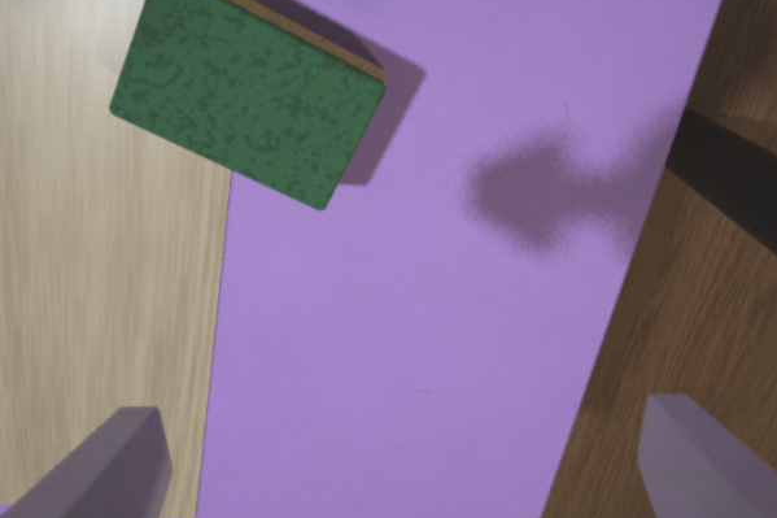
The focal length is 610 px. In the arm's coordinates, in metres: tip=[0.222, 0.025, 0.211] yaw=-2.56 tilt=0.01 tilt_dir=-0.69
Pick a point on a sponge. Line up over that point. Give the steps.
Sponge: at (245, 87)
Going straight down, the gripper lands at: (402, 174)
Gap right in the image ≈ -0.055 m
Gap up in the image ≈ 0.045 m
Image right, in the arm's axes = (cos(yaw), sin(yaw)) = (cos(-2.56), sin(-2.56)) = (-0.836, -0.549)
Image up, in the arm's axes = (-sin(yaw), cos(yaw)) = (0.549, -0.836)
Move = gap right · image right + gap up · image up = -0.055 · (-0.836, -0.549) + 0.045 · (0.549, -0.836) = (0.071, -0.007) m
Goal = tip + move = (0.222, 0.025) + (0.071, -0.007) = (0.293, 0.018) m
Distance to move = √(0.071² + (-0.007)²) = 0.071 m
Lined up before the move (within 0.02 m)? 0.071 ≥ 0.02, so no
